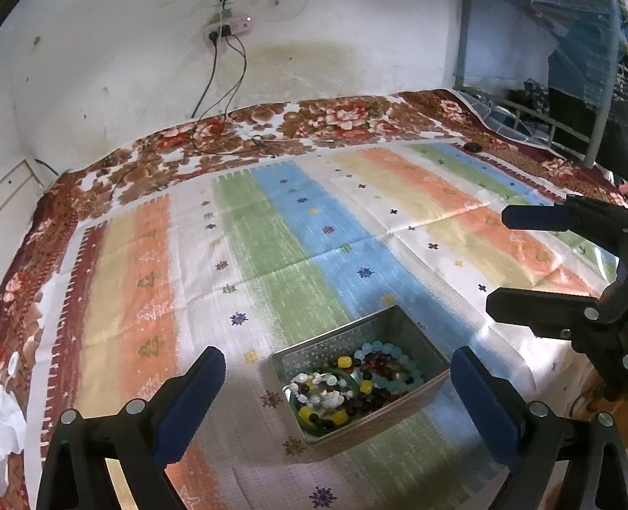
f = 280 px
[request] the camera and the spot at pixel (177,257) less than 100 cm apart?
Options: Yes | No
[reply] Yes
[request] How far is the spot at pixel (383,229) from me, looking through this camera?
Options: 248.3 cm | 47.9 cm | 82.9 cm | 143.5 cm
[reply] 47.9 cm
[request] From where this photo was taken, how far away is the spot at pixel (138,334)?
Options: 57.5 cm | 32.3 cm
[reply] 32.3 cm
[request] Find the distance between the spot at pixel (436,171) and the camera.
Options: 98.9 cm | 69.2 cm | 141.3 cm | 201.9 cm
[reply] 69.2 cm
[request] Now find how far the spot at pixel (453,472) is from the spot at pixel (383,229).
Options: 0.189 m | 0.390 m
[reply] 0.390 m
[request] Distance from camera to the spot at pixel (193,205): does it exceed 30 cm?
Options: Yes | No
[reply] Yes
